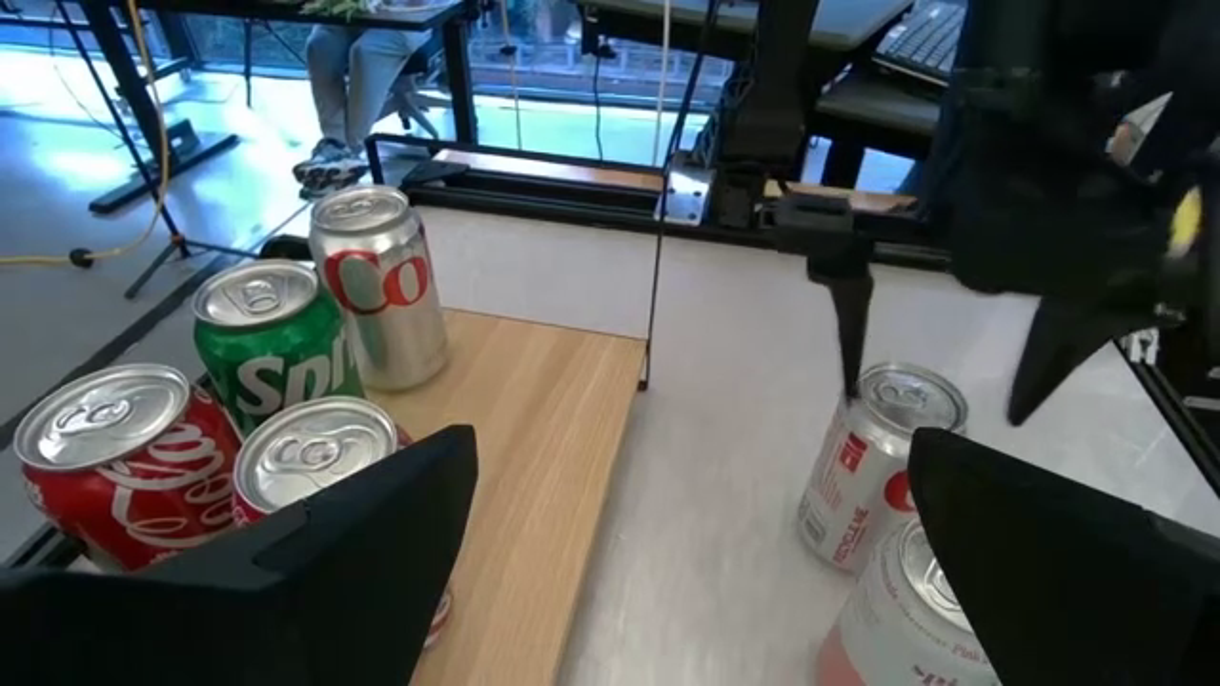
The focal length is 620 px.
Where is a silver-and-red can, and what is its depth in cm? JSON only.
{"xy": [124, 444], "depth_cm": 21.2}
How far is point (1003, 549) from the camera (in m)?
0.08
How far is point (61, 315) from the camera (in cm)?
180.5
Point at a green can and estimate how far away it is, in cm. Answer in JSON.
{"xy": [269, 321], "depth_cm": 27.0}
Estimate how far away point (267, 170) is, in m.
2.56
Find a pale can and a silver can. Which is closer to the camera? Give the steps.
Pale can: at (332, 435), depth ≈ 21.9 cm
Silver can: at (858, 504), depth ≈ 33.0 cm
Depths: 21.9 < 33.0
Closer to the camera: pale can
